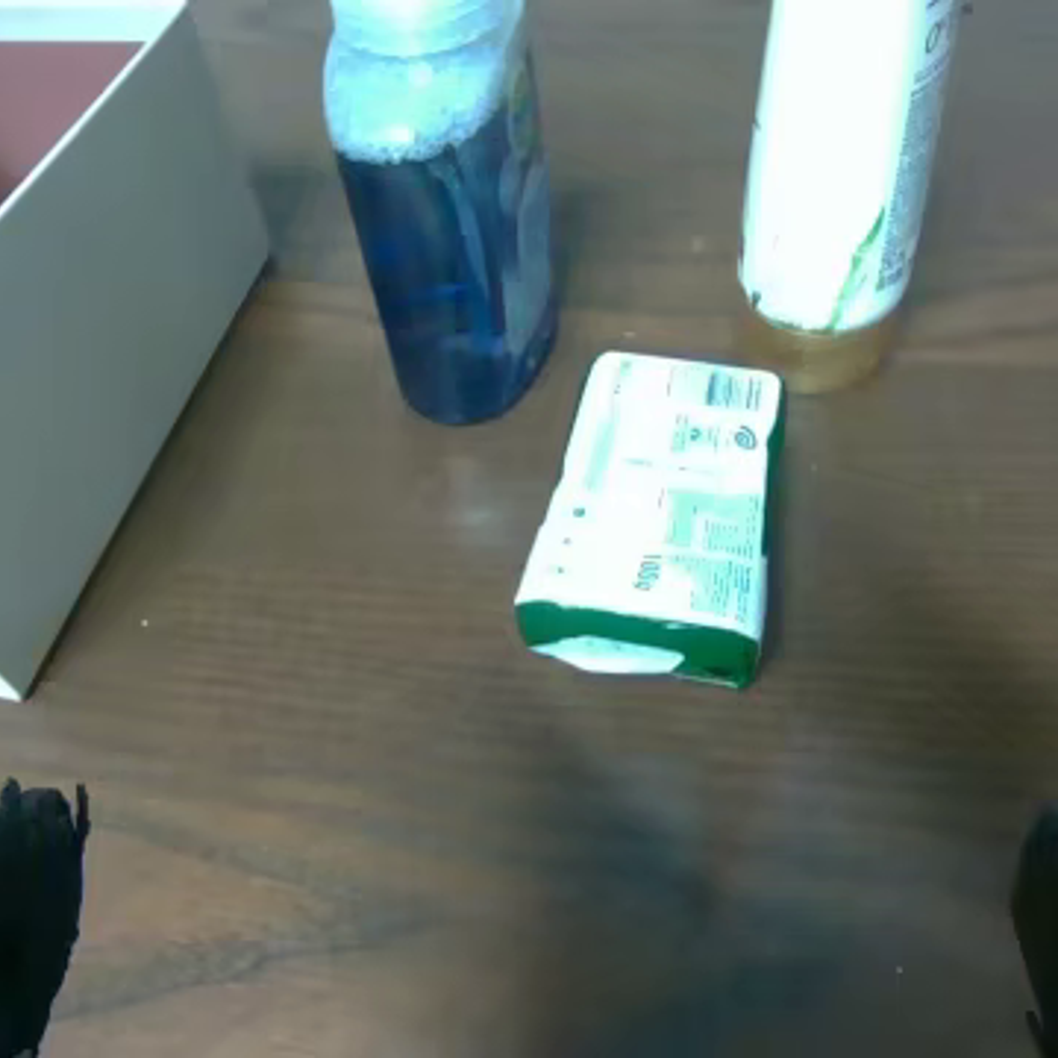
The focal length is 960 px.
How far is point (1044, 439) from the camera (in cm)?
26.9
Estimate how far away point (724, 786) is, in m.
0.215
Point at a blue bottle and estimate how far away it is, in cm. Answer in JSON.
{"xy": [436, 130], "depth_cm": 22.0}
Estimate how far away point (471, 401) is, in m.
0.283
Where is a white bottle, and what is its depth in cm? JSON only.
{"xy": [853, 89], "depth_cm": 21.8}
